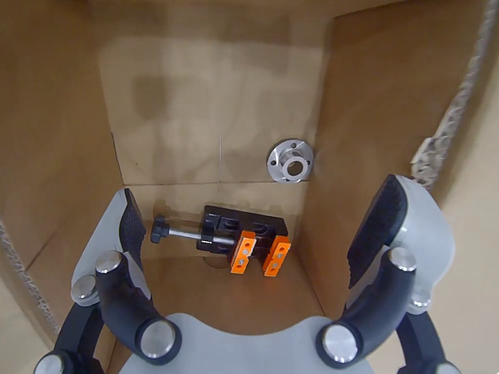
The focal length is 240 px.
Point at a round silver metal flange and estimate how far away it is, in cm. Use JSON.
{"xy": [289, 162], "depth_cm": 25.9}
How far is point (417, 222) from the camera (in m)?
0.08
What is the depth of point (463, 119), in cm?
11.4
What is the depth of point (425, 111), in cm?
12.9
